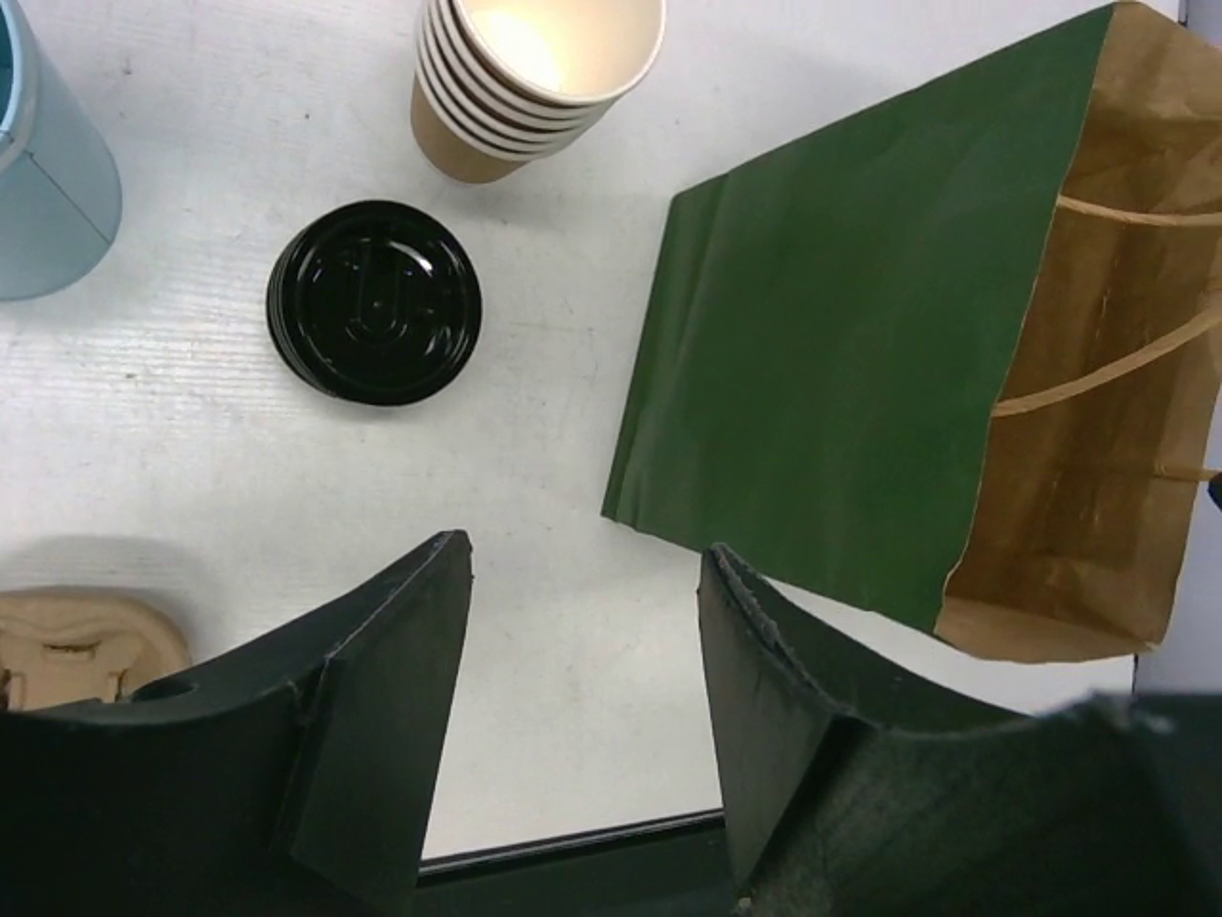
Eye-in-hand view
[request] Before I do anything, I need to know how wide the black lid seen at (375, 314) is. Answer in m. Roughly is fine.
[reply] About 0.09 meters.
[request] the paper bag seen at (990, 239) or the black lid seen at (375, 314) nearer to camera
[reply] The paper bag.
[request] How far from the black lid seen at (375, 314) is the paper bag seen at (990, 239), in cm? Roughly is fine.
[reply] About 25 centimeters.
